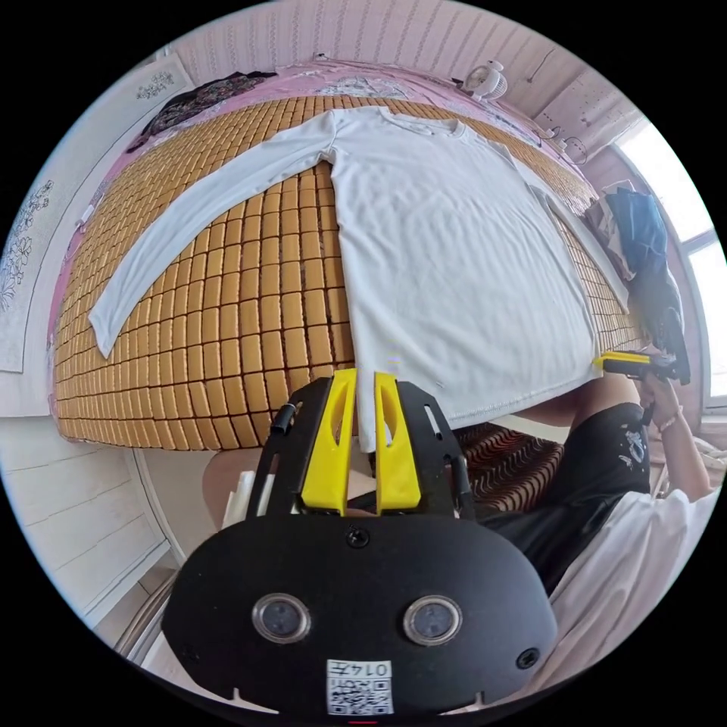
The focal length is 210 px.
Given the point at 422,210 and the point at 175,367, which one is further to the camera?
the point at 422,210

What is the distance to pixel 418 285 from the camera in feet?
0.701

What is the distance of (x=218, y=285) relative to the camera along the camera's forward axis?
188 mm

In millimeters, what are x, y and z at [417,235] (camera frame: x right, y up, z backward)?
(63, 161, -218)

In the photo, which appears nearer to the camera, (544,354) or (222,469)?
(222,469)

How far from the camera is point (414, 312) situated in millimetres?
210

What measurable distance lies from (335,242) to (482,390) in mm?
231

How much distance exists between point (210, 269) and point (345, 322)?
17.1 cm

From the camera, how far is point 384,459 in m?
0.072

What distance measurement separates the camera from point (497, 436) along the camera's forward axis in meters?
0.400

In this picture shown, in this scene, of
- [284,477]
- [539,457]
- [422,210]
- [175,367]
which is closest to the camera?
[284,477]

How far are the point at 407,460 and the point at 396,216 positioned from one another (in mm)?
265

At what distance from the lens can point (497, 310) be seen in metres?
0.225

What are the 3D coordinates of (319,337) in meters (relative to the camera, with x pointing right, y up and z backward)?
(-0.042, 0.032, -0.197)

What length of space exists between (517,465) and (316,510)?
15.00 inches

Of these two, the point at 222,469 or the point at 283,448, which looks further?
the point at 222,469

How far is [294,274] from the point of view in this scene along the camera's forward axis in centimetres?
19.9

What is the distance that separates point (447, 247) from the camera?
223 mm

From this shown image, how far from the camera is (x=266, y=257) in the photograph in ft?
0.646

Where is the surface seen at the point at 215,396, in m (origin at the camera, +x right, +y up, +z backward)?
(-0.150, -0.025, -0.183)

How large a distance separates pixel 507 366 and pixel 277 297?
0.267 m

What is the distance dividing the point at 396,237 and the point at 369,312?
102mm

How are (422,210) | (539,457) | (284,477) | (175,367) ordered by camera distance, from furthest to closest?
(539,457) > (422,210) > (175,367) > (284,477)
